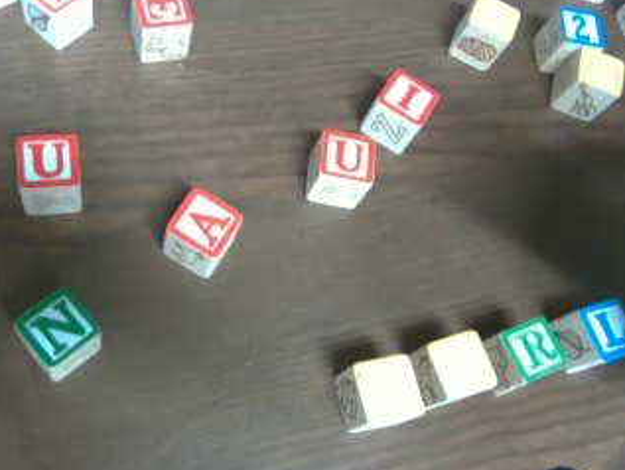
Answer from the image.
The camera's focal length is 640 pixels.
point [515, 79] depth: 18.3 inches
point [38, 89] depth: 13.9 inches
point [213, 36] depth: 15.9 inches
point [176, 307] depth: 12.7 inches
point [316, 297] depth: 13.8 inches
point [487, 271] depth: 15.4 inches
